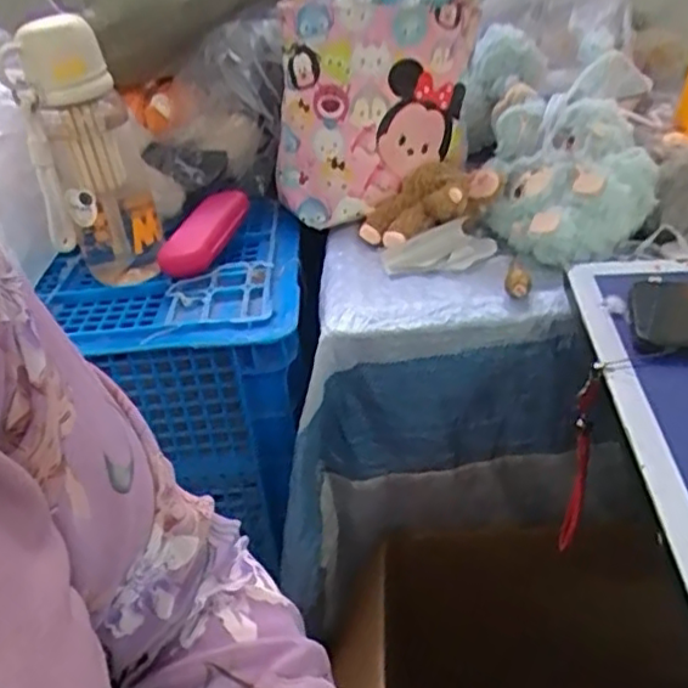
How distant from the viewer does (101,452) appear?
29.1cm

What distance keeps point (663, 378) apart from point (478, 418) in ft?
0.612

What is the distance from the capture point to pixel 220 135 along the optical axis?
819mm

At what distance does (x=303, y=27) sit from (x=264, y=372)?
316 millimetres

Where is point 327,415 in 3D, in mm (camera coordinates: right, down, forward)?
(-15, 64, 661)

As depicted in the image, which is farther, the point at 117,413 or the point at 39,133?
the point at 39,133

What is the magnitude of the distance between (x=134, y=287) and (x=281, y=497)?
0.786 ft

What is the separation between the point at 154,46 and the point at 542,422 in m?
0.530

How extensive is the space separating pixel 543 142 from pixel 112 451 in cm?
55.7

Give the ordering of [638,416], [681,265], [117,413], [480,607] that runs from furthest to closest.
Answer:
[480,607], [681,265], [638,416], [117,413]

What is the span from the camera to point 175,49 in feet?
2.496

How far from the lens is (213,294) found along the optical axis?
657 millimetres

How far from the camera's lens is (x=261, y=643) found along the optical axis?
0.328 metres

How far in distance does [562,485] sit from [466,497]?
9.1 cm

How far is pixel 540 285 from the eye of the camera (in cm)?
62.2

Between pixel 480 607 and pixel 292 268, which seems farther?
pixel 480 607

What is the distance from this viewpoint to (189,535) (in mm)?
335

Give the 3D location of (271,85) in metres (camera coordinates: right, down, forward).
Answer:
(-0.073, -0.259, 0.752)

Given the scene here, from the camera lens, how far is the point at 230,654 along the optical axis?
0.323 m

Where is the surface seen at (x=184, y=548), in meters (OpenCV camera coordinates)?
(-0.073, 0.094, 0.335)

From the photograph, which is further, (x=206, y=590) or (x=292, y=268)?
(x=292, y=268)

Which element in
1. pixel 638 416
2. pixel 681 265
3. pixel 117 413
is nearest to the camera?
pixel 117 413

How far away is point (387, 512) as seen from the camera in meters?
0.683
